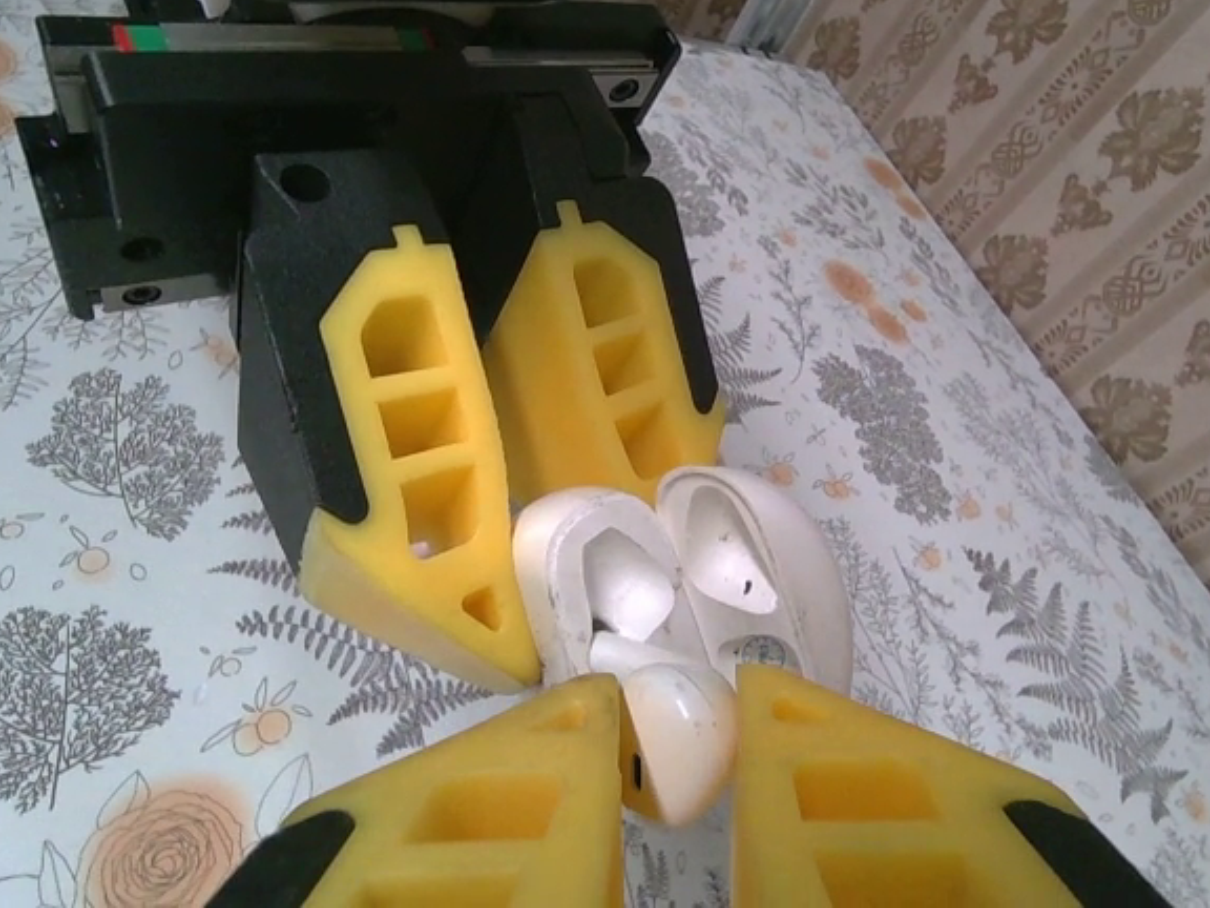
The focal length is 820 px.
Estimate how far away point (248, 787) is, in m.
0.25
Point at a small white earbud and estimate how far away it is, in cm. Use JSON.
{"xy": [683, 707], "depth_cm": 8.3}
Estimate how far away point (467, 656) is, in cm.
10.9
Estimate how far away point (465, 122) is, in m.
0.12
